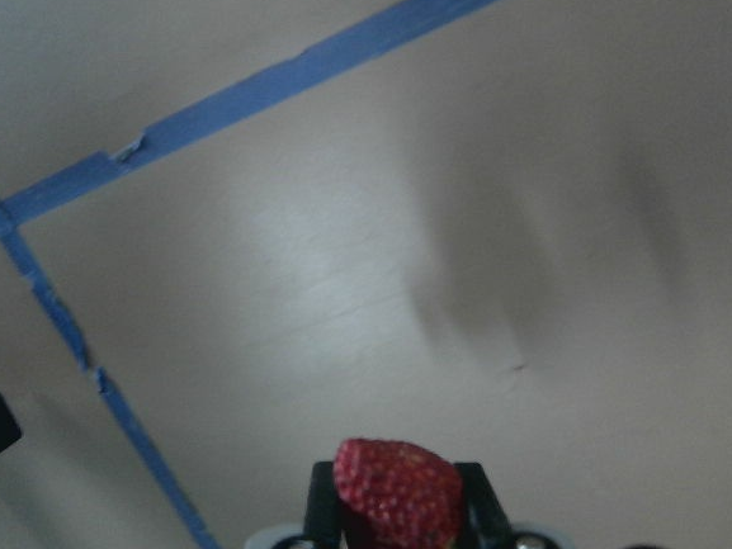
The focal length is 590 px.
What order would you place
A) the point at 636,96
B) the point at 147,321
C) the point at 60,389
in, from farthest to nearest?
the point at 60,389
the point at 147,321
the point at 636,96

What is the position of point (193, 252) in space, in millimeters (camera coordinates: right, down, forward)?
(-58, -7, 196)

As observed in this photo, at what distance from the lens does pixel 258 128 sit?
17.6 centimetres

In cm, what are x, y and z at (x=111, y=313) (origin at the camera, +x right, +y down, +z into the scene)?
(-9.3, 1.4, 21.2)

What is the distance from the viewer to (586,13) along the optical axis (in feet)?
0.49

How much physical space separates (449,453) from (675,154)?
0.388 feet

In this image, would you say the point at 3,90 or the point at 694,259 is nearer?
the point at 694,259

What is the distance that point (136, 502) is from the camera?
24.7 centimetres

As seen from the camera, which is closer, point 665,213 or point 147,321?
point 665,213

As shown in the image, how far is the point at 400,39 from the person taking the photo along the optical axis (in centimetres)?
15.9

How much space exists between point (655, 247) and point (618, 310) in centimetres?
2.1

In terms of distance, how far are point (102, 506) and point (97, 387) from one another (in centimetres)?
6.4

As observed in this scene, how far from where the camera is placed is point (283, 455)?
0.22m

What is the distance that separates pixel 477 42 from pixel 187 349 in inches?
5.50

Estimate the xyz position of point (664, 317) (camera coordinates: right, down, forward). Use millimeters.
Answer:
(87, 13, 173)

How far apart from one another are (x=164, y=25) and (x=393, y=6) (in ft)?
0.22

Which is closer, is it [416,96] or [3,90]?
[416,96]

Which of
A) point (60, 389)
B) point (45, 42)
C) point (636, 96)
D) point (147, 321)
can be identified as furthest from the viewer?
point (60, 389)

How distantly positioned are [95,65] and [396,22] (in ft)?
0.30

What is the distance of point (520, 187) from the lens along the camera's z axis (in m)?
0.17

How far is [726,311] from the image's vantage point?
16.9 cm

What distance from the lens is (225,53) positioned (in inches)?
6.66

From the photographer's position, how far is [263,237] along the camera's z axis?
189 mm
